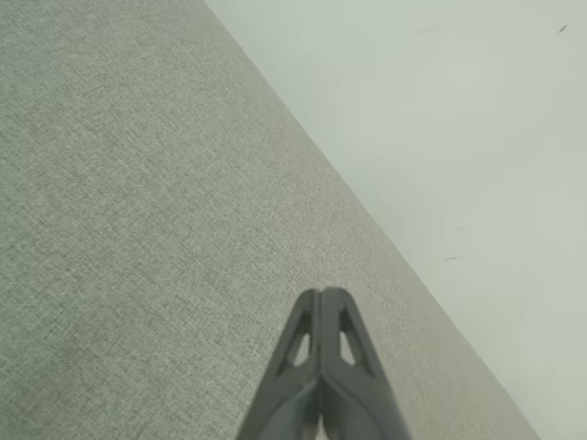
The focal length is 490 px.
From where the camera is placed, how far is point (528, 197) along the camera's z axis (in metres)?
0.618

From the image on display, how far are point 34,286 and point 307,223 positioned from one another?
0.221 metres

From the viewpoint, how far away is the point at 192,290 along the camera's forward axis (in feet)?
0.743

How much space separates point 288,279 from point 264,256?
0.069 ft

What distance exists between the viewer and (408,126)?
61.3 centimetres

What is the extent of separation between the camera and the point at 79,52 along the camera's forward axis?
27.0 cm

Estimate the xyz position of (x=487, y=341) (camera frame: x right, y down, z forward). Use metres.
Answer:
(0.302, 0.187, 0.711)

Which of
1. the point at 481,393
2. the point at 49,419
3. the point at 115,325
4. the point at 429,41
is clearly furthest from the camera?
the point at 429,41

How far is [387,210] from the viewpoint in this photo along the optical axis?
659 mm

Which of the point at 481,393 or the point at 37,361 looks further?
the point at 481,393

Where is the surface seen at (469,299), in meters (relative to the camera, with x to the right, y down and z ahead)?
(0.262, 0.116, 0.689)

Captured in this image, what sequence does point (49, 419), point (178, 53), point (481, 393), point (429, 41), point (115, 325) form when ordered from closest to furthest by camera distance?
1. point (49, 419)
2. point (115, 325)
3. point (178, 53)
4. point (481, 393)
5. point (429, 41)

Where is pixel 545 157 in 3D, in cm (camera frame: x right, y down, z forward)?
(31.5, -7.8, 59.6)

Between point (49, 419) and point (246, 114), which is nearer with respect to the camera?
point (49, 419)

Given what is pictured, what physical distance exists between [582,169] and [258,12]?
43.5cm

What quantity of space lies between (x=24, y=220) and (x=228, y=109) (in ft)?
0.704

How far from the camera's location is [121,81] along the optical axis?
0.931 feet

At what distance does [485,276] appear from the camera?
2.201ft

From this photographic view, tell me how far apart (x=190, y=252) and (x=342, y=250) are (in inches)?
6.83

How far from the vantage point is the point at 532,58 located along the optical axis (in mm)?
559

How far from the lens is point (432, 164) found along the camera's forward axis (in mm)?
626

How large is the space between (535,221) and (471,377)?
25.6 cm
